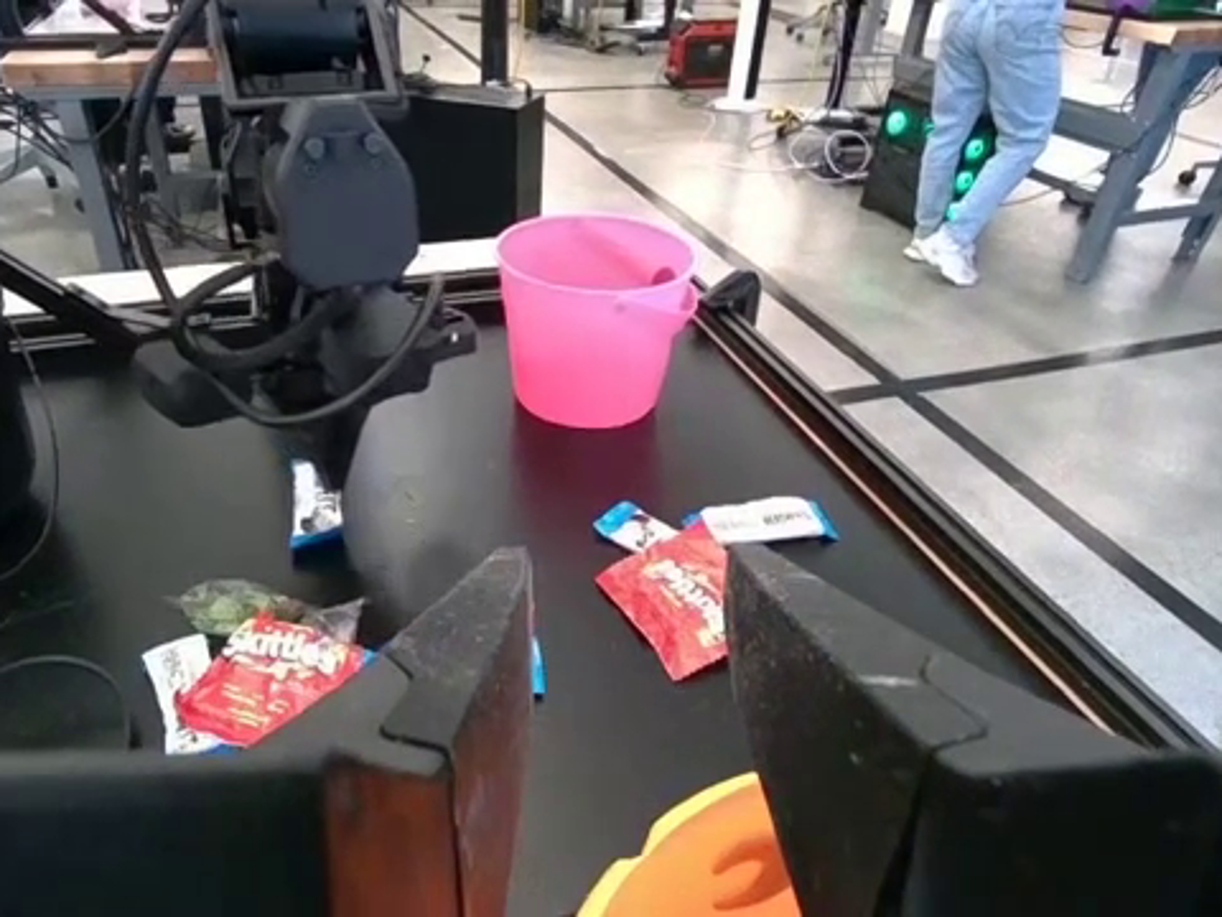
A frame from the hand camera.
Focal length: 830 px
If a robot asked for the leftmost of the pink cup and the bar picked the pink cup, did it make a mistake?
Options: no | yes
yes
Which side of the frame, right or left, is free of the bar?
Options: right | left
right
